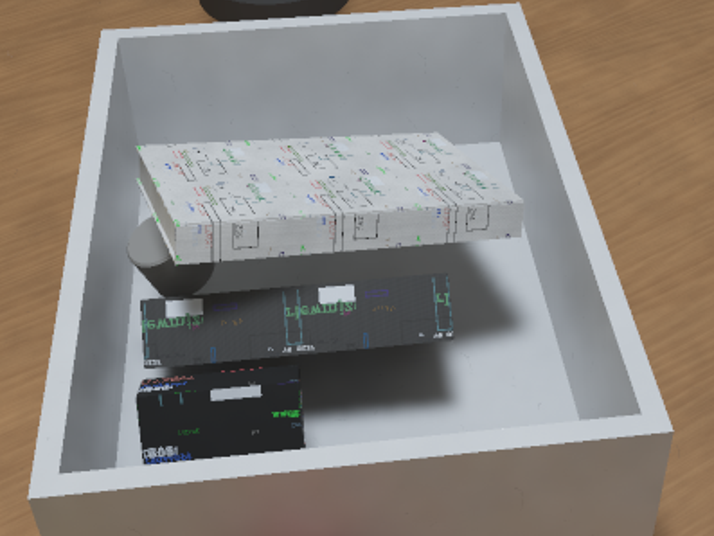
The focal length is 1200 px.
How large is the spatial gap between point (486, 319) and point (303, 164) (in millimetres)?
162

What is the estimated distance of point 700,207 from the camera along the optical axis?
2.856ft

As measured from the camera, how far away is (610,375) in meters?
0.636

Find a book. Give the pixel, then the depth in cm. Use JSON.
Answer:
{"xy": [321, 196], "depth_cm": 69.0}

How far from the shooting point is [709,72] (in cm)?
99.8

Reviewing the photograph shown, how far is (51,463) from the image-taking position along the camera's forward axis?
1.886 ft

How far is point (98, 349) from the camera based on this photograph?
0.689 m

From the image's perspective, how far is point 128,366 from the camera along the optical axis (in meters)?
0.777

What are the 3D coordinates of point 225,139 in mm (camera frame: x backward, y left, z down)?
(-911, 99, -97)

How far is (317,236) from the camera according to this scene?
668 mm

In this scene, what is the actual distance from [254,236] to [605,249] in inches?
7.65

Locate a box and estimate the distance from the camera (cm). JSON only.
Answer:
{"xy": [295, 321], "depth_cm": 68.9}

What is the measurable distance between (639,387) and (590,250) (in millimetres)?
101

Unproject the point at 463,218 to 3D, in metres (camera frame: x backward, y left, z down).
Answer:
(-0.692, -0.061, -0.029)

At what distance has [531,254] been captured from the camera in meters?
0.837
